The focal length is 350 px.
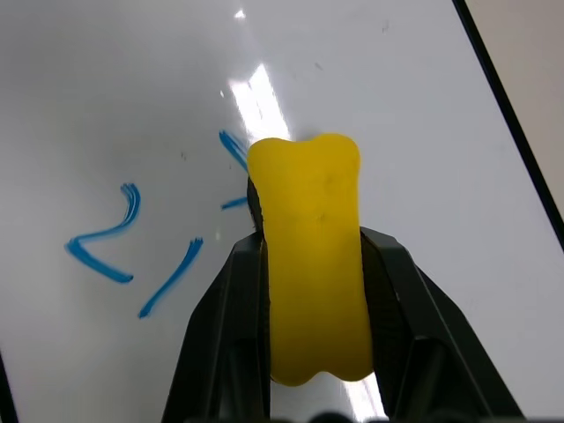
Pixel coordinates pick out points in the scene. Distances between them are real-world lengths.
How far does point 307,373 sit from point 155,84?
100 mm

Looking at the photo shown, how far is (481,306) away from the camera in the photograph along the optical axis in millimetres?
117

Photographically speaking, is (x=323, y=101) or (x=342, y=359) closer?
(x=342, y=359)

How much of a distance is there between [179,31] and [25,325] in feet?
0.353

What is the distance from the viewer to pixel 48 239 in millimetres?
110

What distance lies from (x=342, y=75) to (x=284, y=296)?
0.079 metres

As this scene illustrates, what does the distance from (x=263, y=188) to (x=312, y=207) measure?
0.53 inches

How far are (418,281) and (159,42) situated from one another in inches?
4.33

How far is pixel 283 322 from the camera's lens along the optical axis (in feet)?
0.268

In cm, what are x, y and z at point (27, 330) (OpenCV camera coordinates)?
(-7.7, 3.7, 10.6)

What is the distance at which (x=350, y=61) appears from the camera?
0.120 m

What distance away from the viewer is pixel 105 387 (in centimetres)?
10.5

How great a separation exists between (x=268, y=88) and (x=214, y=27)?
0.094 ft

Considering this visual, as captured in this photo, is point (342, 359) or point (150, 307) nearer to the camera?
point (342, 359)

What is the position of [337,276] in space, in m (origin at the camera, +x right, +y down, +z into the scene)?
(0.015, 0.016, 0.085)

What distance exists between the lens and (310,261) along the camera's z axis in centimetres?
8.5

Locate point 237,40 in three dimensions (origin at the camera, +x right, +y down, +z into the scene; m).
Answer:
(-0.014, -0.059, 0.119)

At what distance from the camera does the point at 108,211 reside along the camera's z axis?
0.111 m

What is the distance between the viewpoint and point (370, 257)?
8.4 centimetres

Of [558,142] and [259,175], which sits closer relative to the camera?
[259,175]

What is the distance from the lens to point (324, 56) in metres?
0.120
